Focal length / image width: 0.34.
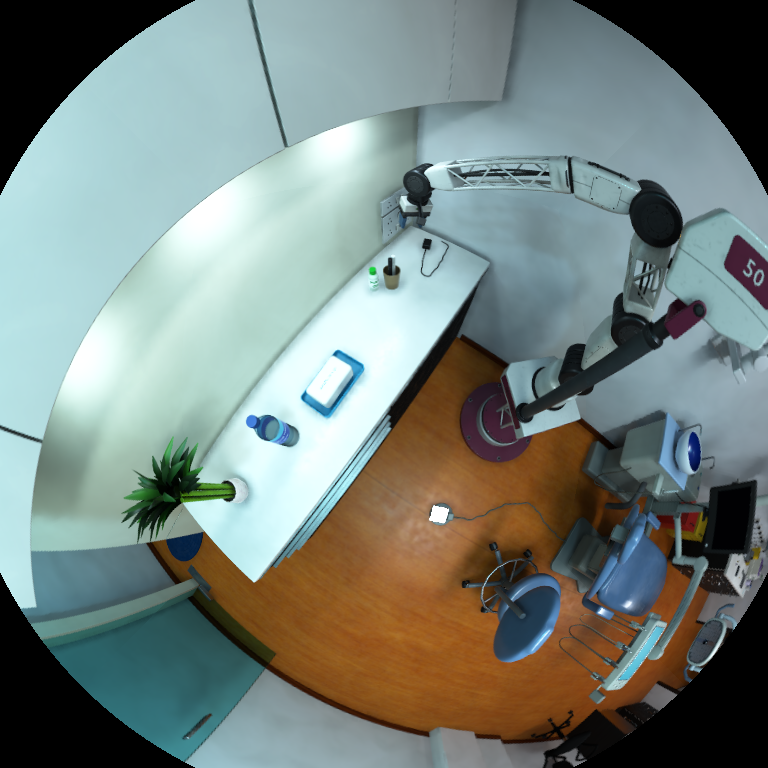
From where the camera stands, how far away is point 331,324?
1001mm

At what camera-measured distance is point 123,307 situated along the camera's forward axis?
0.33m

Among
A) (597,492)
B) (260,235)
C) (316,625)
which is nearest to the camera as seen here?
(260,235)

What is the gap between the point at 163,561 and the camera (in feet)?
4.18

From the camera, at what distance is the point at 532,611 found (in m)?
0.61

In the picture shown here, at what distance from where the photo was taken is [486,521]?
56.76 inches

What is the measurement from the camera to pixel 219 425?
2.761ft

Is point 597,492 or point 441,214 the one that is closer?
point 441,214

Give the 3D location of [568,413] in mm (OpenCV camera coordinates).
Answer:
(846, 135, 968)

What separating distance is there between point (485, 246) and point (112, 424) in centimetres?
158.2

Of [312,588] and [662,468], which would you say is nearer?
[662,468]

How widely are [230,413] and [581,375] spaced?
1.20 meters

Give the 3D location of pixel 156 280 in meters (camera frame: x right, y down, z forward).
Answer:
(-0.497, -0.226, 0.375)

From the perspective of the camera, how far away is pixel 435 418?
1688 mm

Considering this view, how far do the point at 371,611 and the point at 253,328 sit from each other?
180.9 cm

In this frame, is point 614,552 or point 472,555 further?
point 472,555

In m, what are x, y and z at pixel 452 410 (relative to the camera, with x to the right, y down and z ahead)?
(0.465, 0.180, 1.702)

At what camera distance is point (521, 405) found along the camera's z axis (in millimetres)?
984

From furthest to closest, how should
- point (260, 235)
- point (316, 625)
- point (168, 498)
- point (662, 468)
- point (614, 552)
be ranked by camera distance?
point (316, 625), point (662, 468), point (614, 552), point (260, 235), point (168, 498)

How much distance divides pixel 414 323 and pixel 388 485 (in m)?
1.05

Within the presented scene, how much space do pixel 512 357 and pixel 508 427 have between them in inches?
19.48

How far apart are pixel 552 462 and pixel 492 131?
197.0cm

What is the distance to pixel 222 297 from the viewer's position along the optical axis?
1.895 ft
